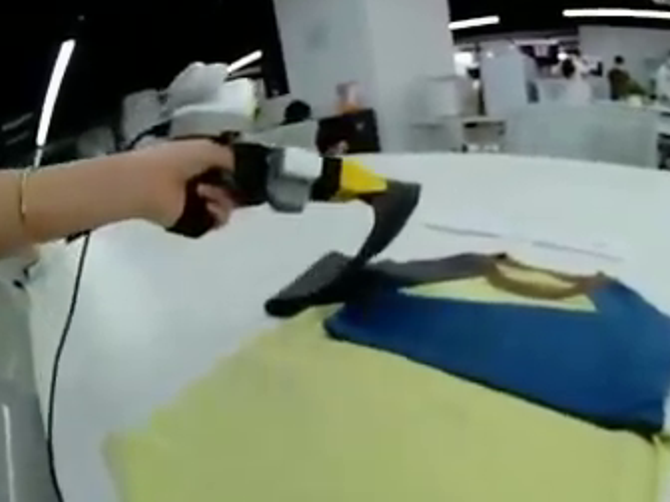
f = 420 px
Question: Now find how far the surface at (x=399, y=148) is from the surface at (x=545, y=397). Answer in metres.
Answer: Somewhere around 2.918 metres.

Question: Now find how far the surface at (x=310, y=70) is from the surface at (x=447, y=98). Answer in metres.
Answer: Somewhere around 1.164 metres.

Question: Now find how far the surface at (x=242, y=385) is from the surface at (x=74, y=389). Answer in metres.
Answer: Somewhere around 0.253 metres.

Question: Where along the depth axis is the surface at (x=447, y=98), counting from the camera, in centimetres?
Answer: Maybe 272.0 centimetres.

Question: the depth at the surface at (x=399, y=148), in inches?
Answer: I'd say 118.8 inches.

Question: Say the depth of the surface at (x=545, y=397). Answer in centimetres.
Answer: Around 24.5 centimetres.

